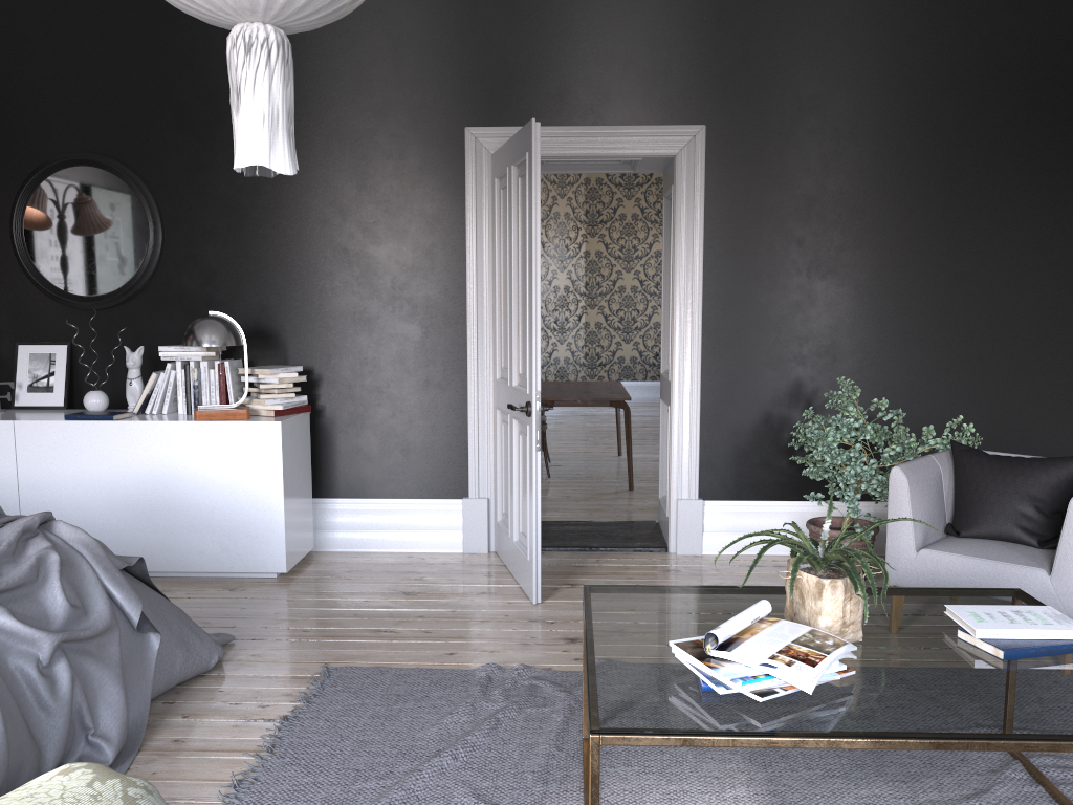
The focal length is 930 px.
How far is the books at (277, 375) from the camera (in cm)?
540.8
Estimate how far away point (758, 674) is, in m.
2.314
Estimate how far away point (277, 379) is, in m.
5.376
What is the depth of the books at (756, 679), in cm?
231.4
